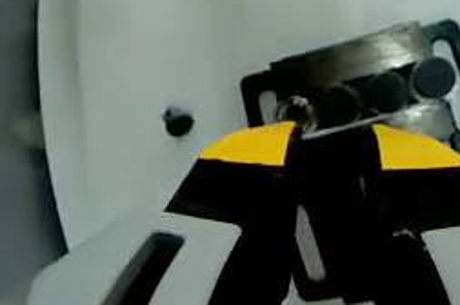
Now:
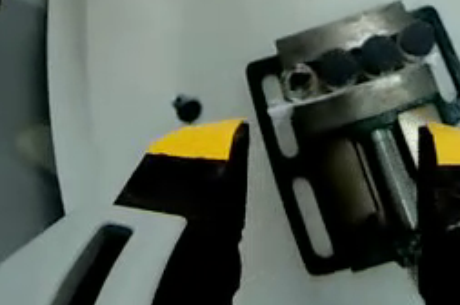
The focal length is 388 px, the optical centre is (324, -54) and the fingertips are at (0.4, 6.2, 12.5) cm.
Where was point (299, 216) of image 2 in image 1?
[296, 242]
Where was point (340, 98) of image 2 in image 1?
[343, 133]
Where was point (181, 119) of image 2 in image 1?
[170, 134]
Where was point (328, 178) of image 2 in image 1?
[325, 207]
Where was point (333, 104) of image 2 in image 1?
[335, 138]
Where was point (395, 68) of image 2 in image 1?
[407, 105]
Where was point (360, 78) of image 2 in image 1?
[366, 114]
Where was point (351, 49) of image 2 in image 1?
[358, 81]
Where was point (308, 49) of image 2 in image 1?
[309, 76]
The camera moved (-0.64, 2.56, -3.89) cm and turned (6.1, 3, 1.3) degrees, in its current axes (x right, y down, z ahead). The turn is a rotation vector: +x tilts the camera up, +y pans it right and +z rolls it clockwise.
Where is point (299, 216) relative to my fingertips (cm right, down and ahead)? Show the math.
In image 1: (296, 242)
Lens distortion: too large to triangulate
Depth ~ 19.6 cm
Right of the camera ~ -1.5 cm
Down from the camera ~ 16.7 cm
Offset = (right, down, depth) - fingertips = (-1.5, 16.7, 19.6) - (0.4, 6.2, 12.5) = (-1.9, 10.5, 7.1) cm
Would closing now pinch that exact spot? no
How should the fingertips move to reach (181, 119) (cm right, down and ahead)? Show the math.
In image 1: (170, 134)
Lens distortion: too large to triangulate
Depth ~ 22.8 cm
Right of the camera ~ -9.5 cm
Down from the camera ~ 11.6 cm
Offset = (right, down, depth) - fingertips = (-9.5, 11.6, 22.8) - (0.4, 6.2, 12.5) = (-9.9, 5.4, 10.3) cm
Would closing now pinch that exact spot? no
